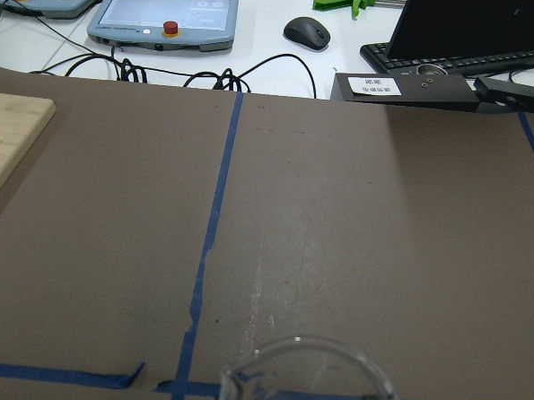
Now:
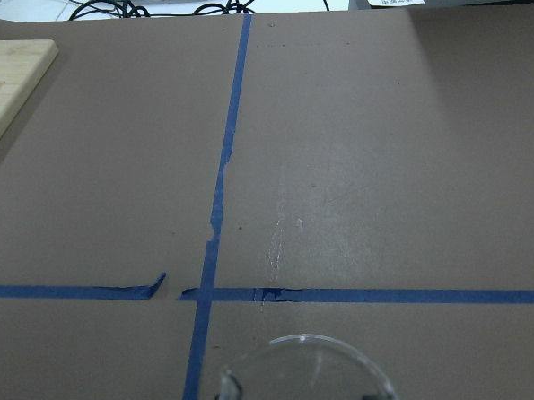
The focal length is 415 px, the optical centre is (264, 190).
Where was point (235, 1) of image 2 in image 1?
[229, 73]
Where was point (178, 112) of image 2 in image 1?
[167, 190]
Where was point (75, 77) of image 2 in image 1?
[71, 141]
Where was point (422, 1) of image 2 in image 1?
[399, 93]
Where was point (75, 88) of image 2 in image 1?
[70, 153]
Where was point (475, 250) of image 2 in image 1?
[423, 361]
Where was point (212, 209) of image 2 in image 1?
[192, 298]
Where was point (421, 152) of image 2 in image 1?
[384, 257]
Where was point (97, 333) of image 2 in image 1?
out of view
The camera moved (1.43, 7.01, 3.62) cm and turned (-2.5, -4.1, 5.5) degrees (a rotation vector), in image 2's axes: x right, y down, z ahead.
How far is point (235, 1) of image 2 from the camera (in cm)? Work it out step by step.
Same point in image 1: (229, 73)
Lens distortion: small
With the camera's turn undone = (229, 73) rotated by (2.5, 4.1, -5.5) degrees = (246, 56)
Parallax in y = 56 - 1 = 55 px
Pixels from centre = 56 - 190 = -134 px
Depth = (focal length * move down - pixels from centre * move ahead) / parallax = (415 * 7.01 - (-134) * 3.62) / 55 = (2909.15 - (-485.08)) / 55 = 3394.23 / 55 = 61.7 cm
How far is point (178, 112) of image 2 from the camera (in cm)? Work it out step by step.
Same point in image 1: (167, 190)
Lens distortion: small
With the camera's turn undone = (167, 190) rotated by (2.5, 4.1, -5.5) degrees = (197, 180)
Parallax in y = 180 - 112 = 68 px
Pixels from centre = 180 - 190 = -10 px
Depth = (focal length * move down - pixels from centre * move ahead) / parallax = (415 * 7.01 - (-10) * 3.62) / 68 = (2909.15 - (-36.2)) / 68 = 2945.35 / 68 = 43.3 cm
